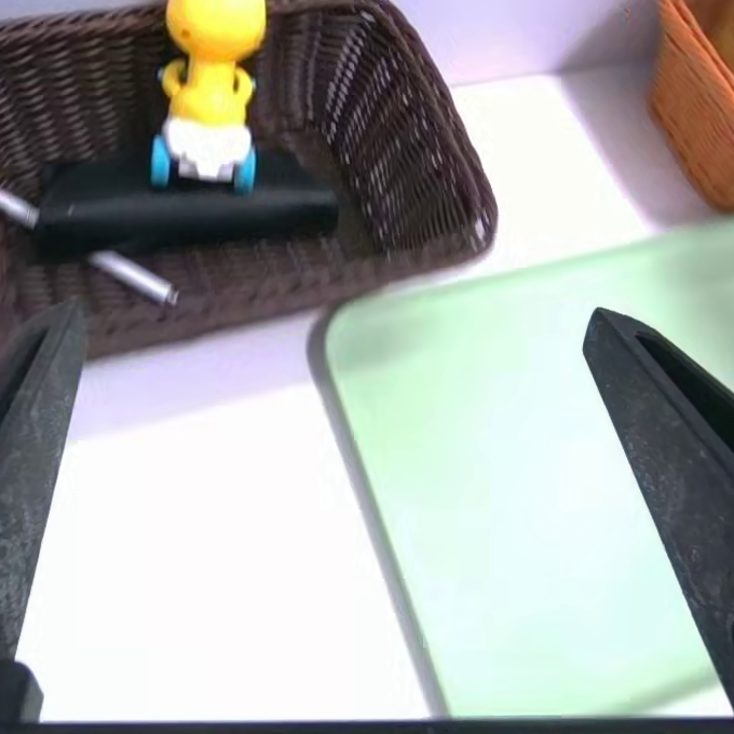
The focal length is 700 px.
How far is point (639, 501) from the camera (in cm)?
41.4
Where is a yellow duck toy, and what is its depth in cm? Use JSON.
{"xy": [215, 14], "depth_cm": 36.4}
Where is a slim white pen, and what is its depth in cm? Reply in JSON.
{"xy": [9, 203], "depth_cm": 43.1}
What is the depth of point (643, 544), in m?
0.403
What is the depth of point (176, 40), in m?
0.383
